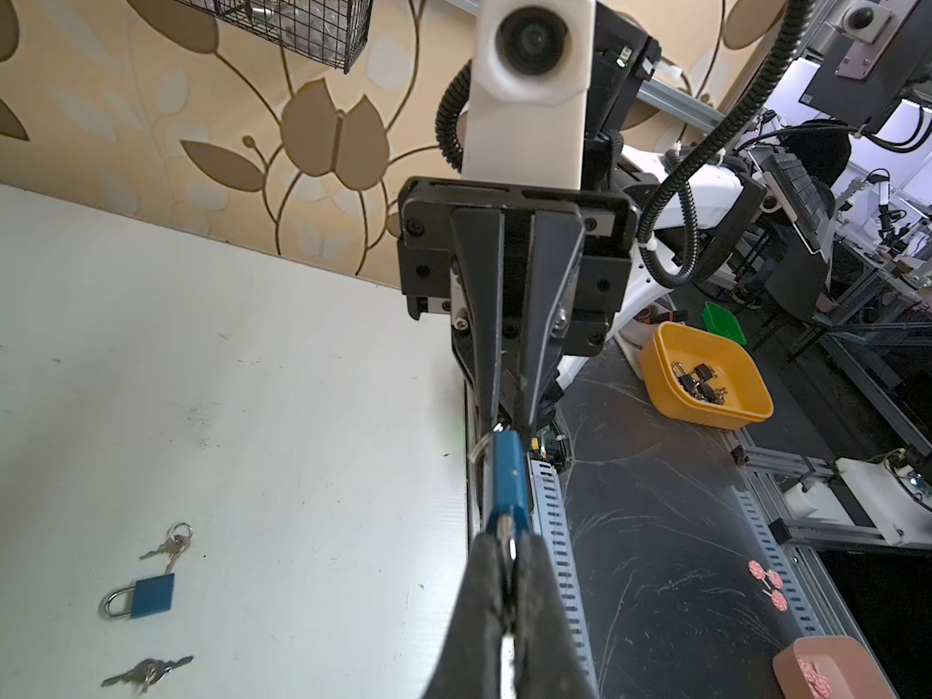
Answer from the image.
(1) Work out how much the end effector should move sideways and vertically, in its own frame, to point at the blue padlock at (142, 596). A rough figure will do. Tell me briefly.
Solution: Move the gripper 29 centimetres left and 24 centimetres down.
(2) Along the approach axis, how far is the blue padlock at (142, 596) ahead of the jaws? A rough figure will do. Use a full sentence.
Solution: Only counting the approach direction, the blue padlock at (142, 596) is forward of the fingertip plane by 15 centimetres.
